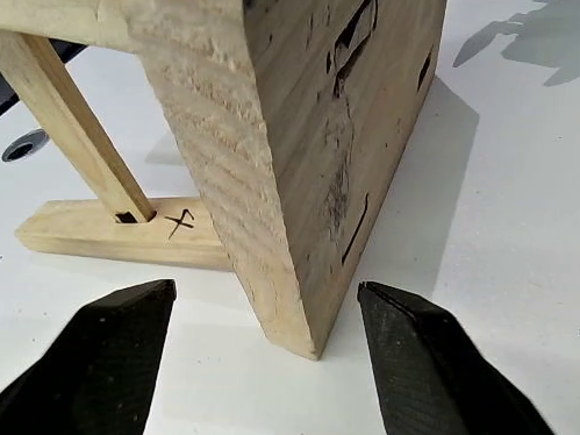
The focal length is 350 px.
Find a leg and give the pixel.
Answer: [111, 230]
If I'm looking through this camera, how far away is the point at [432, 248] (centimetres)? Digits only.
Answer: 18.4
